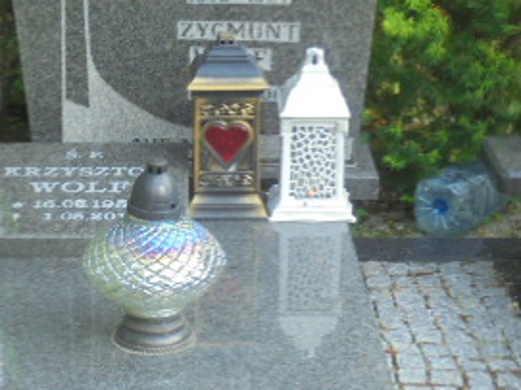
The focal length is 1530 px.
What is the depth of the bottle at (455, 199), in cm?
382.4
